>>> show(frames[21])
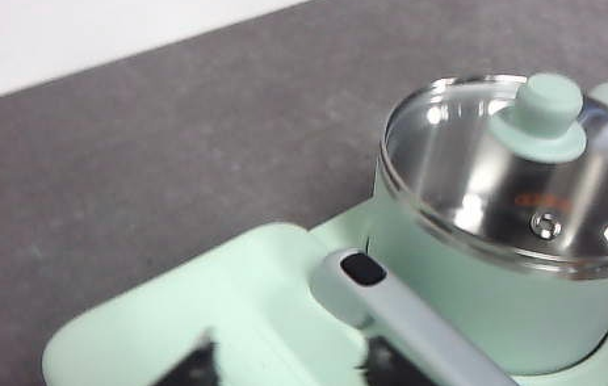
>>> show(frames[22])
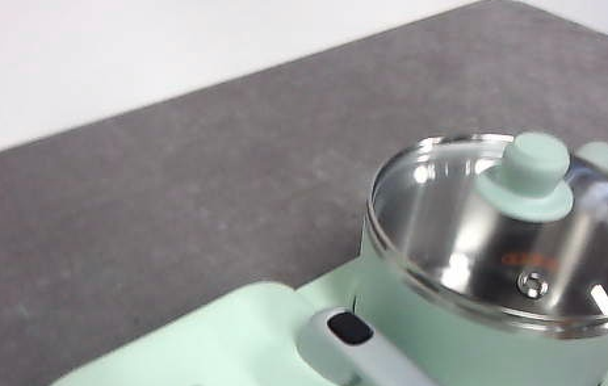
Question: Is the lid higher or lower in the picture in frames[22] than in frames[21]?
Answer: lower

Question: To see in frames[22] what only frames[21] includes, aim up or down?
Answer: down

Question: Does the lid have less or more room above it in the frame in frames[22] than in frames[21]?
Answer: more

